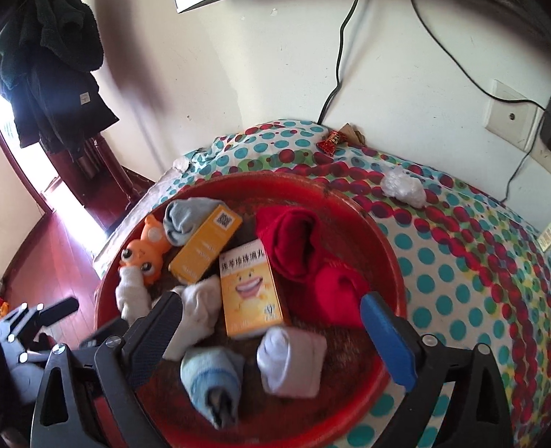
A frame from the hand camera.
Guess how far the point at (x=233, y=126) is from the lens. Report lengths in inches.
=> Roughly 17 inches from the viewpoint.
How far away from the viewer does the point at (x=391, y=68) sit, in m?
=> 0.27 meters from the camera.
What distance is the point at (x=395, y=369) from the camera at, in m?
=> 0.07 meters or so.
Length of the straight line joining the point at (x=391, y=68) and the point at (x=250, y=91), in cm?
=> It comes to 25 centimeters.
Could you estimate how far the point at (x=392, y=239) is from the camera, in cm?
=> About 24 centimeters.
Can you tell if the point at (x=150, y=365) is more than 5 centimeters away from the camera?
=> yes
